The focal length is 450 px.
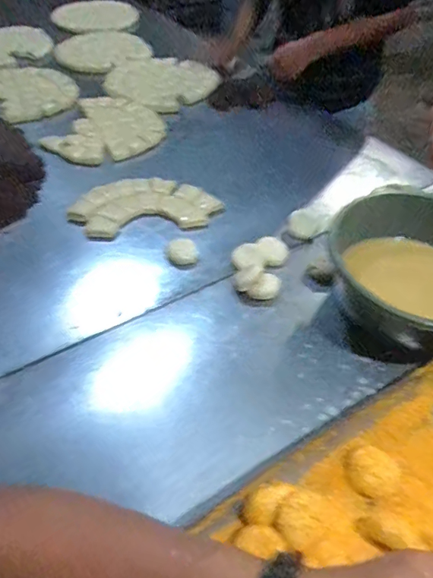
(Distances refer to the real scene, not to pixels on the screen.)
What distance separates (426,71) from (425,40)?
7.9cm

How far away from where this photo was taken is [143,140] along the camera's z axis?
3.761ft

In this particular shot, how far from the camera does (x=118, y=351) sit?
0.727 m

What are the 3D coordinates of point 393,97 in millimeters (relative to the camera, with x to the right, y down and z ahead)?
(511, -554, 1321)

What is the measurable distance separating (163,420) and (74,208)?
0.464 metres

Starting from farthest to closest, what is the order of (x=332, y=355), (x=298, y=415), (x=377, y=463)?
(x=332, y=355), (x=298, y=415), (x=377, y=463)

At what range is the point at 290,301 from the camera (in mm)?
778

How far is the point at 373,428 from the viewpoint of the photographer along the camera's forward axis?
593mm

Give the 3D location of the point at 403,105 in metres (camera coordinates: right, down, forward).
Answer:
(0.544, -0.533, 1.325)

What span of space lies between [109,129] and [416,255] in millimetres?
791

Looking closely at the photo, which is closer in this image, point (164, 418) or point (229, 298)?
point (164, 418)

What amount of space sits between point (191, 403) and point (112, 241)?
38.1 centimetres

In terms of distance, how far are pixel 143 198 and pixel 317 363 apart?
49.2 centimetres

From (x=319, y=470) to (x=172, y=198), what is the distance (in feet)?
1.980

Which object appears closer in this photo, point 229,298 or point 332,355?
point 332,355

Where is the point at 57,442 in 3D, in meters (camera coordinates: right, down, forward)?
(-0.218, 0.210, 0.610)

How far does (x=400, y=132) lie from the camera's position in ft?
4.491

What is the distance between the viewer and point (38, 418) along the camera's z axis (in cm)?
62.6

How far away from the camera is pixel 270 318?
2.467ft

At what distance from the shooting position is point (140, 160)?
112.1 centimetres

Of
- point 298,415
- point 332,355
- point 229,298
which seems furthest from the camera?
point 229,298

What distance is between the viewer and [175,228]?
2.915 ft

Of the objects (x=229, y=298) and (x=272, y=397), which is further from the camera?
(x=229, y=298)
